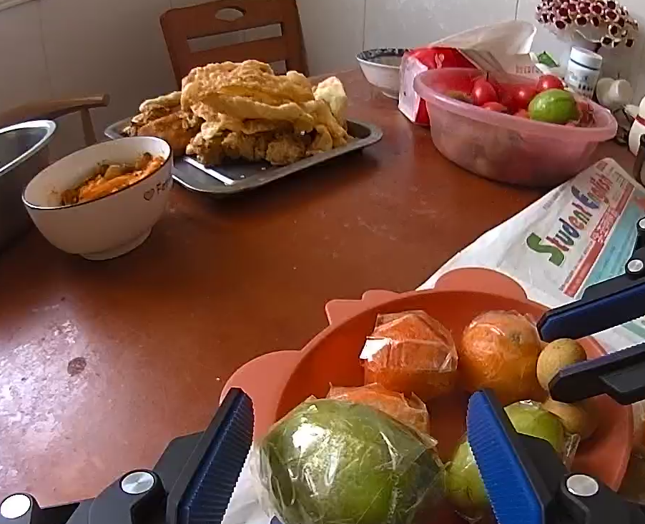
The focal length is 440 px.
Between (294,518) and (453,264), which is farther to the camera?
(453,264)

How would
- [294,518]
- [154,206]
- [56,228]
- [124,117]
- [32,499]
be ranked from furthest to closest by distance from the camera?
[124,117]
[154,206]
[56,228]
[294,518]
[32,499]

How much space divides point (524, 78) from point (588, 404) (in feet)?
1.395

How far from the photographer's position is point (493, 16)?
0.812 metres

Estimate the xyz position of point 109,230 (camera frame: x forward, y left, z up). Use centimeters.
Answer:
(25.9, 13.7, 2.2)

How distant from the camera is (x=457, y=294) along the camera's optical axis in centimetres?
21.0

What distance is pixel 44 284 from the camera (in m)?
0.266

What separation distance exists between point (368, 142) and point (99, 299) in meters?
0.270

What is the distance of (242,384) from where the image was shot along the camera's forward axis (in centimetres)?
16.7

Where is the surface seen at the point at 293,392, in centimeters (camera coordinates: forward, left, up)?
(16.7, 1.2, -5.1)

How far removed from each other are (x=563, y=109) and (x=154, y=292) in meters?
0.365

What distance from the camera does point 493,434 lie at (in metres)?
0.092

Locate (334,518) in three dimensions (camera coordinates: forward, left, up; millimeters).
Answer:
(92, -2, -61)

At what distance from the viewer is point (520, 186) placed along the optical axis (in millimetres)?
370

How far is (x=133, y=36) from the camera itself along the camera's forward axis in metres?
1.018

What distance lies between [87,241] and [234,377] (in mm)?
159

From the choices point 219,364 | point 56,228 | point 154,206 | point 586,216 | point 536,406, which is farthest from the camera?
point 586,216

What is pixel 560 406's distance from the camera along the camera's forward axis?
14.8cm

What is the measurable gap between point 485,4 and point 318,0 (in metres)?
0.474

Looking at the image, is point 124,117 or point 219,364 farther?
point 124,117

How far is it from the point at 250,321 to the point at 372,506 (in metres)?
0.156

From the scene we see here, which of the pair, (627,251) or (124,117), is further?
(124,117)

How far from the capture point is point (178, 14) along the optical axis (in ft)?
2.992
